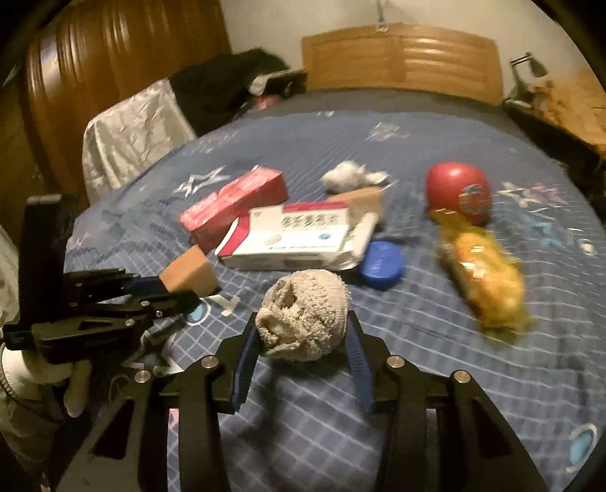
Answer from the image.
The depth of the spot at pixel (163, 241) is 11 inches.
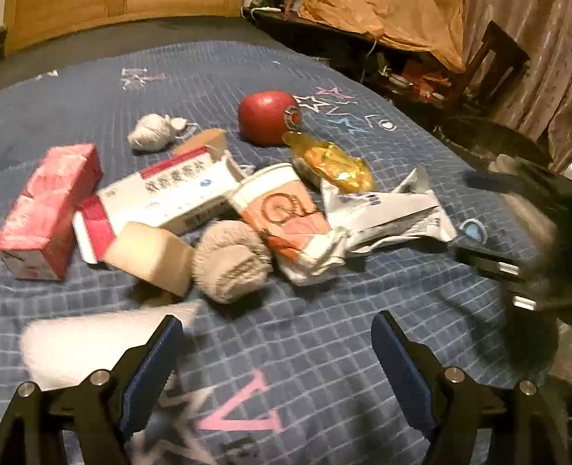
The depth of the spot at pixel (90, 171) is 8 inches.
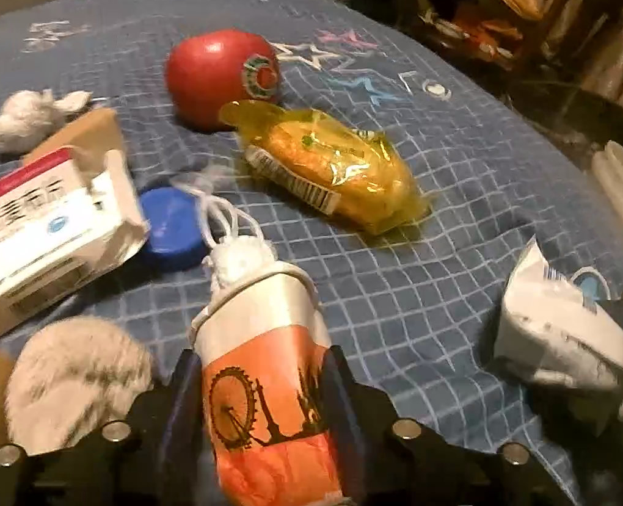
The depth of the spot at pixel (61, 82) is 10 inches.
